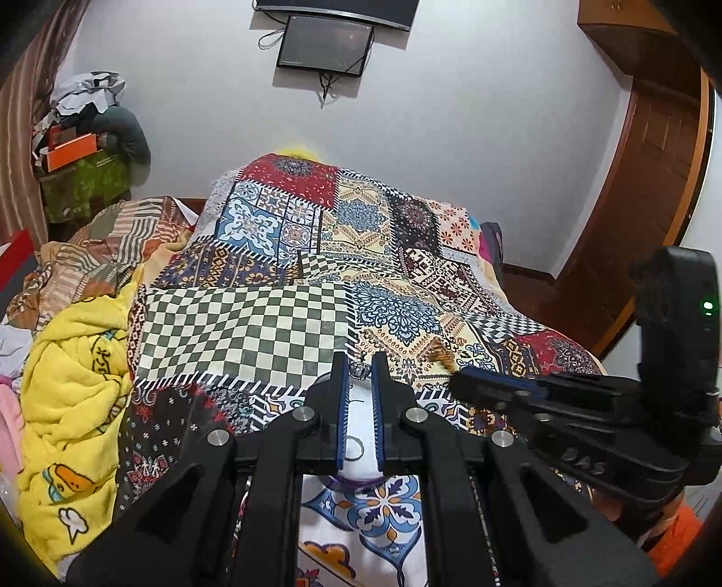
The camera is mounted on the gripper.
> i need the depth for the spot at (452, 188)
147.9 centimetres
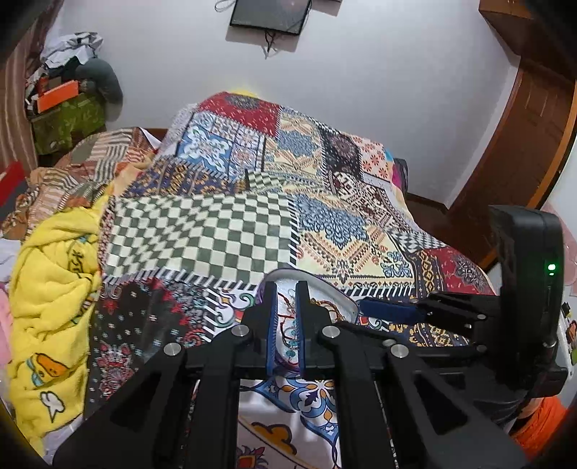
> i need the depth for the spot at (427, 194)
184.9 centimetres
